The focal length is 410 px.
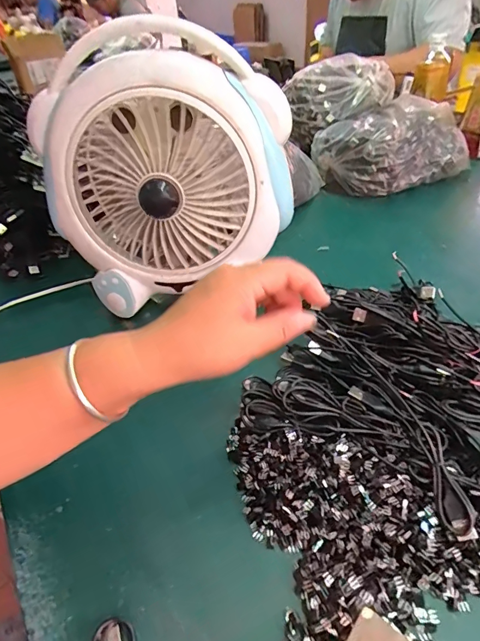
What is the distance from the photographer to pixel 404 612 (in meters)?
0.249

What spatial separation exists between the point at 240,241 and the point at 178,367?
0.209 m

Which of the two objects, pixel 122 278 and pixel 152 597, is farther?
pixel 122 278

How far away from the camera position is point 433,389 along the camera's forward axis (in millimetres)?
356

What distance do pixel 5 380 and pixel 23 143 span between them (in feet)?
1.348

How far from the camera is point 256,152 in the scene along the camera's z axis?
0.381 m

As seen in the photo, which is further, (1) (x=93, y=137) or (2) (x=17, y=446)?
(1) (x=93, y=137)

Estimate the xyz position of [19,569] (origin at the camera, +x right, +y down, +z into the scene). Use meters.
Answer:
(-0.153, 0.173, 0.283)

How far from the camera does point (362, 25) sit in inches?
45.29

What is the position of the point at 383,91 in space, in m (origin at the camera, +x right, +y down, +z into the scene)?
(0.259, -0.414, 0.735)

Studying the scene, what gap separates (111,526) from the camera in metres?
0.306

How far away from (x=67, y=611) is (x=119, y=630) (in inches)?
1.56

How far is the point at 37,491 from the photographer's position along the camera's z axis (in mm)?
327

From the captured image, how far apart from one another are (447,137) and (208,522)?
0.677 metres

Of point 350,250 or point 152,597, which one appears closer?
point 152,597

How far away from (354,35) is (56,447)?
4.446ft

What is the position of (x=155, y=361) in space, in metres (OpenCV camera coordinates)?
(-0.054, 0.026, 0.260)

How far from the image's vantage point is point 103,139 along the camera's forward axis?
450 mm

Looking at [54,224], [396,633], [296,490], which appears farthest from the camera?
[54,224]

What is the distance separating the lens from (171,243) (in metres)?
0.456

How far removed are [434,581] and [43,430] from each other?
26.6 centimetres

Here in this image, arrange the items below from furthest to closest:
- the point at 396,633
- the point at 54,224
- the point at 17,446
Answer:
the point at 54,224, the point at 17,446, the point at 396,633

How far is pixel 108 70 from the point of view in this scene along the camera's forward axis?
36.3 centimetres
